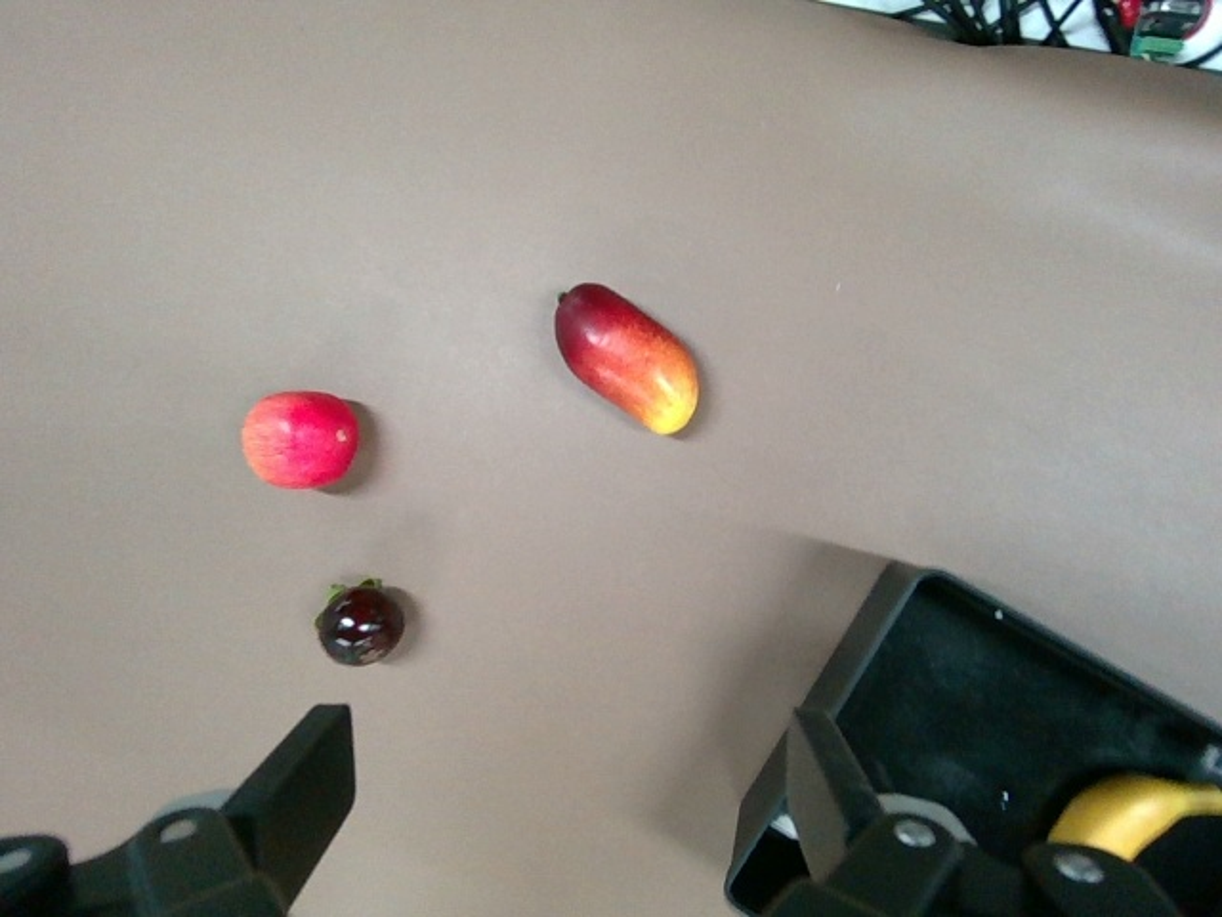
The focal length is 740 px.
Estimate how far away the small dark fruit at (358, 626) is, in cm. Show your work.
Real span ≈ 5.9 cm
Opposite edges: (329, 656), (389, 597)
Span in the image = √((389 − 329)² + (656 − 597)²) = 84 px
Depth = focal length × real span / span in the image = 740 × 5.9 / 84 = 52.0 cm
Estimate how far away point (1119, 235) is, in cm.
49.2
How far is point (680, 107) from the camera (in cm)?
53.3
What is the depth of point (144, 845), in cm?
10.1
